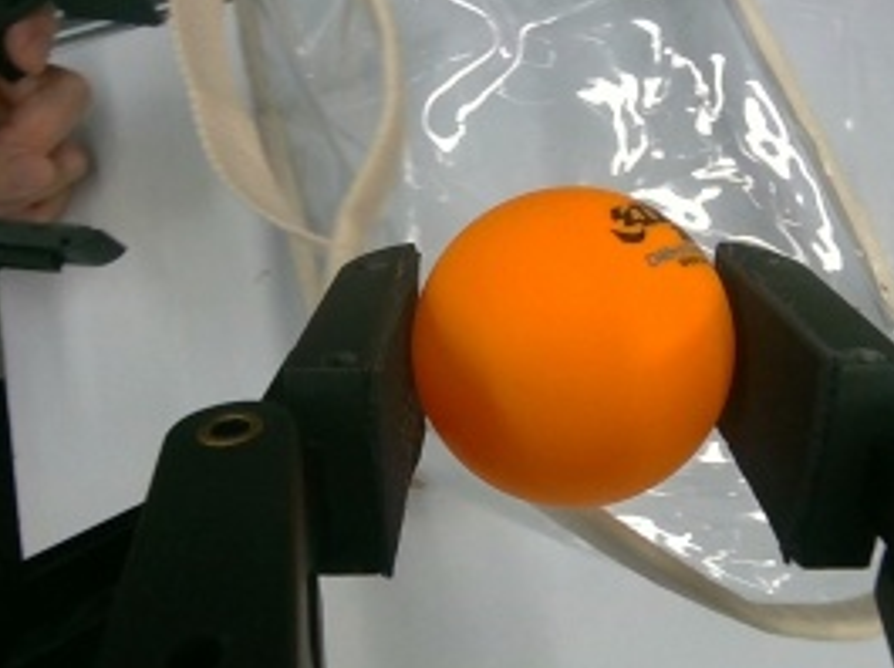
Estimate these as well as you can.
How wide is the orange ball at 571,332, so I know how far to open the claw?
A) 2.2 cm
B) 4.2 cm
B
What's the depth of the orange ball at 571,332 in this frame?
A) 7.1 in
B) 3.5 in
B
